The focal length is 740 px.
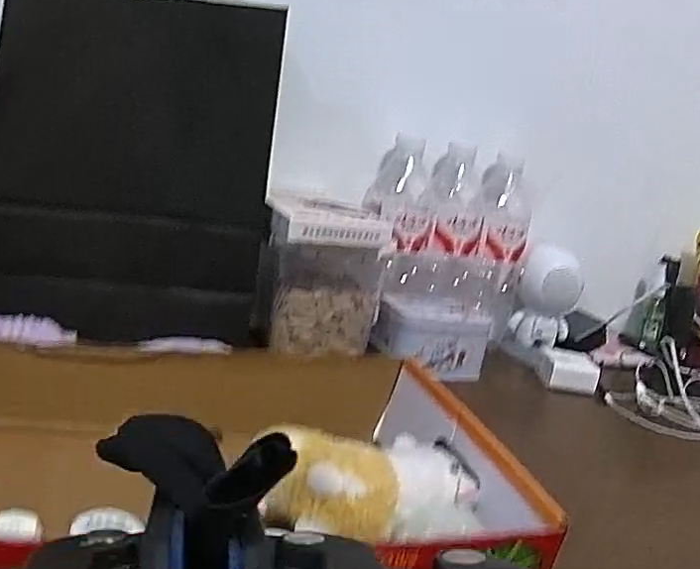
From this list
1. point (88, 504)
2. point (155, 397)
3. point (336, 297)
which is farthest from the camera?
point (336, 297)

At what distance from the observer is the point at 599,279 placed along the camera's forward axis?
0.918 meters

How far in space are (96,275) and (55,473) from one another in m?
0.240

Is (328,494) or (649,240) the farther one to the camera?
(649,240)

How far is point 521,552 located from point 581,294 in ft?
2.064

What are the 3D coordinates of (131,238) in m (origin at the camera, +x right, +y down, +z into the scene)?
(-0.191, -0.042, 0.628)

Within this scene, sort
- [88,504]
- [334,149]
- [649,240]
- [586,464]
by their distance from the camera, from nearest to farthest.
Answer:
[88,504] < [586,464] < [334,149] < [649,240]

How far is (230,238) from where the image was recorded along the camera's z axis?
0.649 m

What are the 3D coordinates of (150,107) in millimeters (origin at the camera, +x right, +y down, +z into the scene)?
(-168, -154, 606)

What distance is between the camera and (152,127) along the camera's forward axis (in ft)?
2.002

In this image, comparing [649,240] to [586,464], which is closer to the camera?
[586,464]

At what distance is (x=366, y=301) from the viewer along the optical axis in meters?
0.704

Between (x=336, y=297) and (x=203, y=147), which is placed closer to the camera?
(x=203, y=147)

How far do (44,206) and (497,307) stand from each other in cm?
50.6

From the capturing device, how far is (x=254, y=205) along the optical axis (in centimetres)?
64.7

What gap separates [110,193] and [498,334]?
475 millimetres

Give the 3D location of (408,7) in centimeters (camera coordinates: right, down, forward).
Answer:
(7.1, -29.6, 75.5)

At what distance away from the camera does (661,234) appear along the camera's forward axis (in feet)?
3.051

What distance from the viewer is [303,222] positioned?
0.618m

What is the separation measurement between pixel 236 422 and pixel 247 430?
11 mm

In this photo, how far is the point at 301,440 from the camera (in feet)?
1.354

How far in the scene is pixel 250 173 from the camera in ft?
2.094

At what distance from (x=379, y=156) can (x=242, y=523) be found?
703 millimetres
